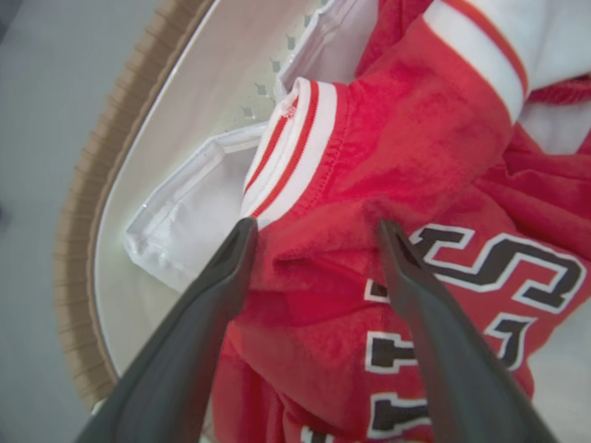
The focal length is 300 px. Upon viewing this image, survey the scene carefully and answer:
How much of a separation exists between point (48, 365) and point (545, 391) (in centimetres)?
45.9

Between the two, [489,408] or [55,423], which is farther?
[55,423]

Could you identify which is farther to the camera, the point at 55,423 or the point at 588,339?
the point at 55,423

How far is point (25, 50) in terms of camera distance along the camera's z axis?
0.371 m

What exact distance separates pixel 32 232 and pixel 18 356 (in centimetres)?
15.2

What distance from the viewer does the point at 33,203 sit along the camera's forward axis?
1.171ft

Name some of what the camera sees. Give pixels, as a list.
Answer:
- lettering [501,264]

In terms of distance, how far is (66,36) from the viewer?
0.346 meters

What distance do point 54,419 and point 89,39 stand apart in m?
0.431

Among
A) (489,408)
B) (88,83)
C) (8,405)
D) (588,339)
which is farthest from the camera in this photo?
(8,405)

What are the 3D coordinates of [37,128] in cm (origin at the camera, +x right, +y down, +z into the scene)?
(-30.6, -11.1, 35.8)

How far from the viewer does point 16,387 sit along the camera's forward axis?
36.6cm

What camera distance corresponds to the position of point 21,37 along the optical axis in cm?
37.5

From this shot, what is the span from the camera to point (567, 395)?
13.7 cm

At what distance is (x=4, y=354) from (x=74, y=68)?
1.172ft

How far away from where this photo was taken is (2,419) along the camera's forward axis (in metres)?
0.377

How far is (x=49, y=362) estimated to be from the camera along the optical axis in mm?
346

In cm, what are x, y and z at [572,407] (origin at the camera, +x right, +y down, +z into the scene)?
(13.3, 9.0, 13.4)
